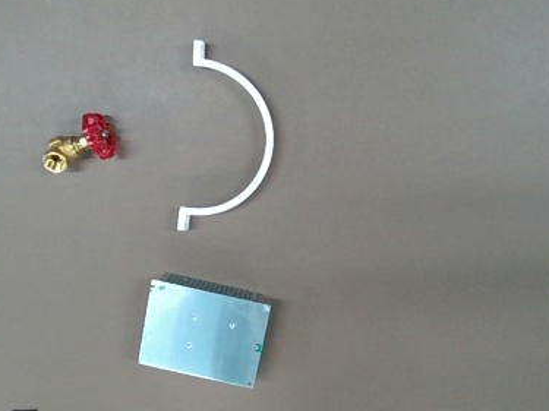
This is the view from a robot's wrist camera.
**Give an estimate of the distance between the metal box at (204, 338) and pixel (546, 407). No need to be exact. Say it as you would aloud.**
Thirty-nine centimetres

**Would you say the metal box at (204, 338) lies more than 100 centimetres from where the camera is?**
No

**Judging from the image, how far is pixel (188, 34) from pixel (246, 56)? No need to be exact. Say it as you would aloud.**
Seven centimetres

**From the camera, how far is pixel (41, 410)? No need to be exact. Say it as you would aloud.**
Sixty-five centimetres

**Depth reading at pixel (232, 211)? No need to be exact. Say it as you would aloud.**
Sixty-two centimetres

